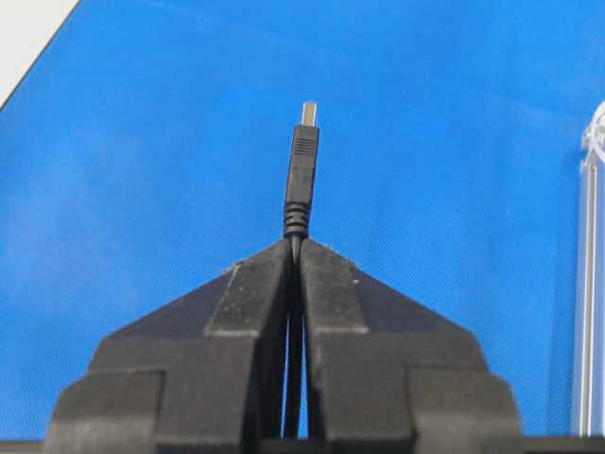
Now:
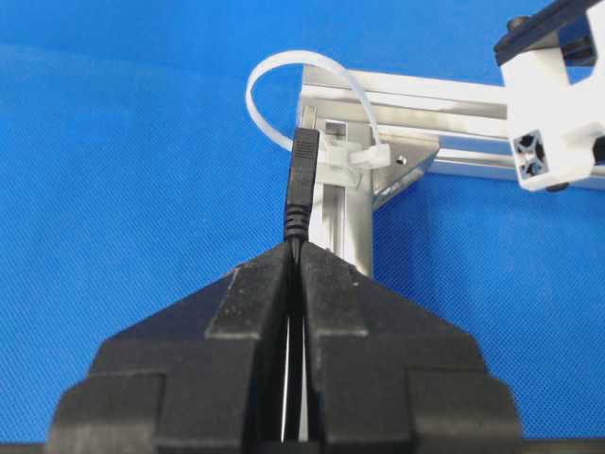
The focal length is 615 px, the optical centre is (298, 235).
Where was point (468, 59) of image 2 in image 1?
out of view
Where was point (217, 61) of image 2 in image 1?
[519, 89]
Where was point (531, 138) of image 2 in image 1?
out of view
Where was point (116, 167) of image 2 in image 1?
[440, 162]
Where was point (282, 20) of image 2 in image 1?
[572, 63]
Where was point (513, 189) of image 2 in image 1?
out of view
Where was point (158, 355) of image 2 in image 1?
on the gripper
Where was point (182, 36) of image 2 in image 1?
[489, 66]
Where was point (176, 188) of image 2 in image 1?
[488, 185]
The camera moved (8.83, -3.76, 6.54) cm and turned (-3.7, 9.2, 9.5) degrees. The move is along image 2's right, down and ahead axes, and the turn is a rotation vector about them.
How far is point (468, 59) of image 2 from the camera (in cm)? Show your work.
In image 1: out of view, so can't triangulate
Depth ≈ 30.1 cm
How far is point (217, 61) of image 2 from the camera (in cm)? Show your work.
In image 1: (519, 89)
Lens distortion: small
With the camera's turn undone = (519, 89) rotated by (3.7, -9.2, -9.5) degrees = (387, 27)
Disparity in x = 387 - 217 = 170 px
Pixels from centre = 387 - 298 = 89 px
Depth = (focal length × move right - pixels from centre × move ahead) / disparity = (615 × 8.83 - 89 × 6.54) / 170 = (5430.45 - 582.06) / 170 = 4848.39 / 170 = 28.5 cm
